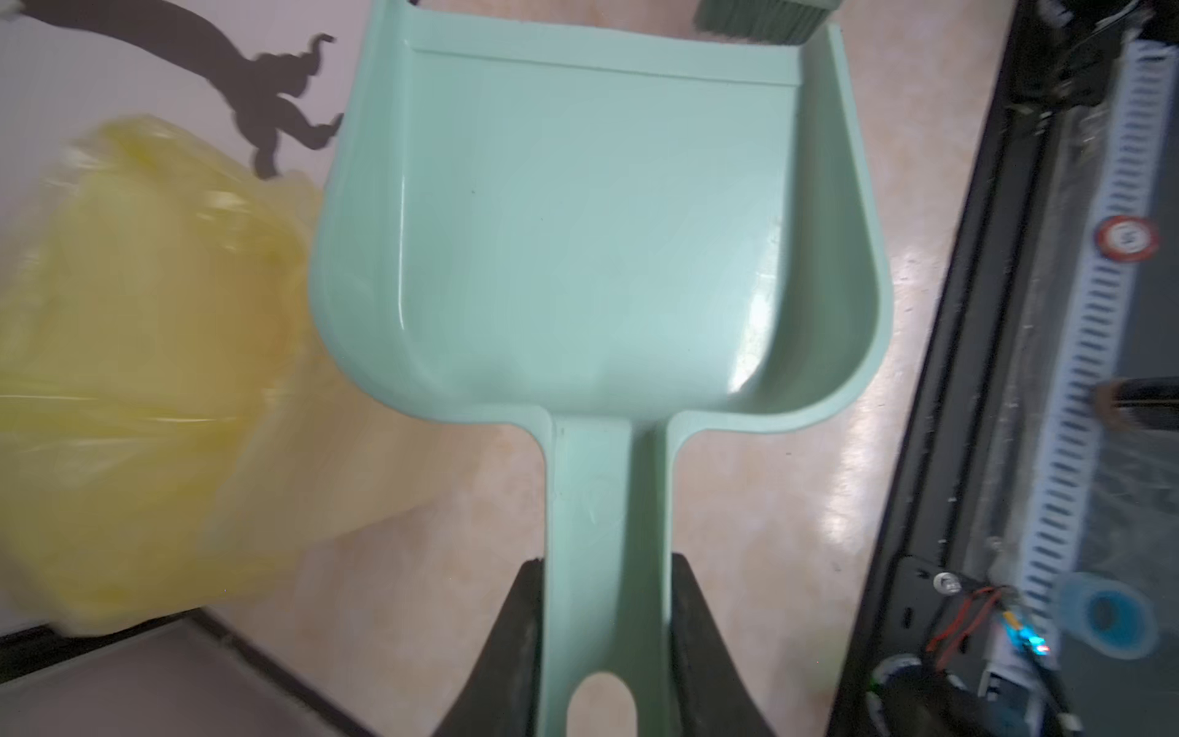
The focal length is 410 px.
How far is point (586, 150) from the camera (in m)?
0.138
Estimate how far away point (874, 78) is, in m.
0.429
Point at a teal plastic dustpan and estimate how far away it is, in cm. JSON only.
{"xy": [599, 262], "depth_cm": 13.3}
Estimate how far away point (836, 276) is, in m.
0.119
